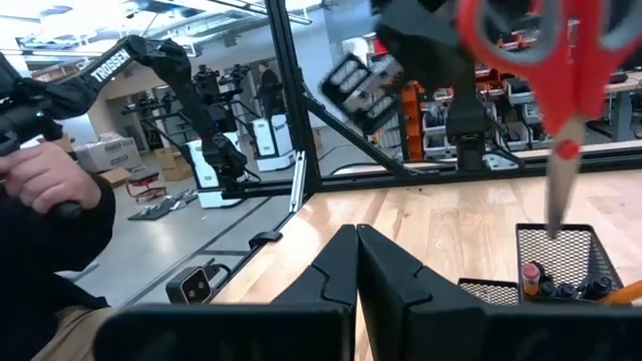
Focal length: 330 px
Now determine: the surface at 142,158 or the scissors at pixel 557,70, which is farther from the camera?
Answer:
the surface at 142,158
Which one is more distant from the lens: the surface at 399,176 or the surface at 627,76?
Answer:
the surface at 627,76
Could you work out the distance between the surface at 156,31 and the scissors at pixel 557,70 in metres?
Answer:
5.097 meters
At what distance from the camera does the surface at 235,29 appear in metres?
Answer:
4.330 meters
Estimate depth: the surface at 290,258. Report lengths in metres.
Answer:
0.498 meters
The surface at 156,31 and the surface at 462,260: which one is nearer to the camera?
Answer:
the surface at 462,260
